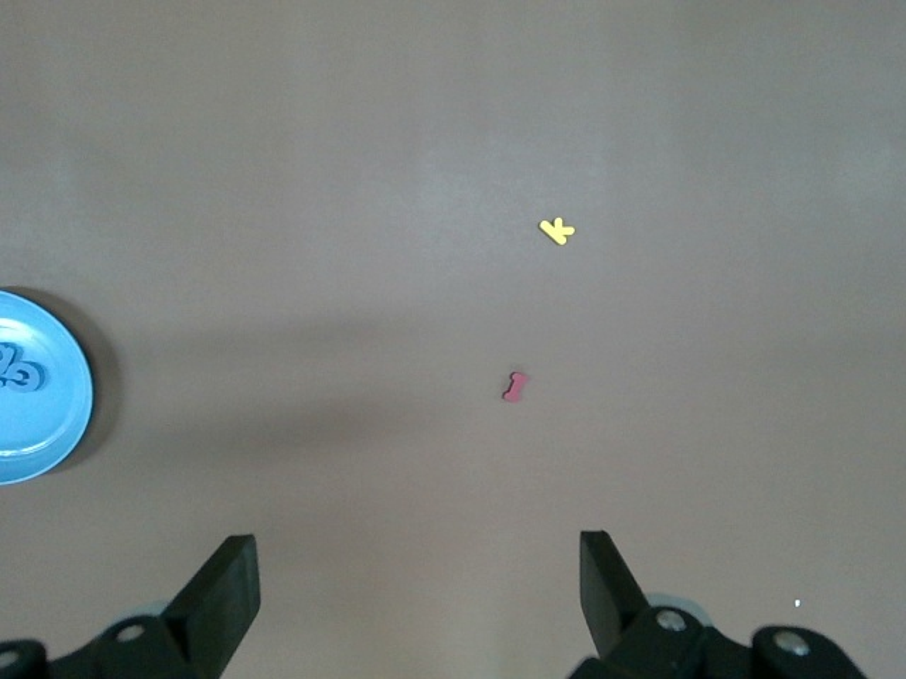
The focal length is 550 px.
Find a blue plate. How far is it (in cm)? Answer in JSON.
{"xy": [46, 375], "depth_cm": 55.1}
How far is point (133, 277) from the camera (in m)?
0.549
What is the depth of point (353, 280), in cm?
57.0
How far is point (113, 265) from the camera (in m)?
0.545
